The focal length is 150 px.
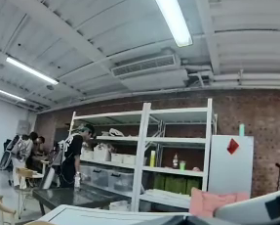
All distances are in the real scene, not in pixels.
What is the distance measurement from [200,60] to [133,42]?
1.19 metres

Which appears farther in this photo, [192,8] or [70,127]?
[70,127]

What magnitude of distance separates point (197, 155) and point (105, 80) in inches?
114.48

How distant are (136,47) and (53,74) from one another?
2.64 meters

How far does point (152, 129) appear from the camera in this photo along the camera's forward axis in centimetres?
291.4

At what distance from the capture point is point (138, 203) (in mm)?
1924

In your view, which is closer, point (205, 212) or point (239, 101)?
point (205, 212)

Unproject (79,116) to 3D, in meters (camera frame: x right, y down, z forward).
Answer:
(-1.358, 0.070, 3.382)

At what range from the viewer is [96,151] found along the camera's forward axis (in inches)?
107.31

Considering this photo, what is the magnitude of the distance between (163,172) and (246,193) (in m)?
1.30

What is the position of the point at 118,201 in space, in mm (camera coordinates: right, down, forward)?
(-422, 1429, 2210)

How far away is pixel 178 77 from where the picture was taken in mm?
2578

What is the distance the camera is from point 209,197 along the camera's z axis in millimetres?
1234

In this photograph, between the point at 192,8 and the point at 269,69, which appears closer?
the point at 192,8

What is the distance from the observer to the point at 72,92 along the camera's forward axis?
4802mm

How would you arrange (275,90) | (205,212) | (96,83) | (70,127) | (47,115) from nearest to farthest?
(205,212) < (275,90) < (70,127) < (96,83) < (47,115)

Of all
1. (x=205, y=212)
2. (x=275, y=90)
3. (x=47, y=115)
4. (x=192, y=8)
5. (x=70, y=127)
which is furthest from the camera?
(x=47, y=115)

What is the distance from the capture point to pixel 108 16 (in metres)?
2.10

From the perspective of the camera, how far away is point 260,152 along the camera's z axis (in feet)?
5.76

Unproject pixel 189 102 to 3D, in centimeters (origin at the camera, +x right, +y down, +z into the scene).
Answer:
(93.9, -22.0, 274.4)

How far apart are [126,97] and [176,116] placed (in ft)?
5.52

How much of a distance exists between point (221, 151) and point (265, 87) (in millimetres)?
1462

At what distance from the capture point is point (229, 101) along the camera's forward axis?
233.1 centimetres
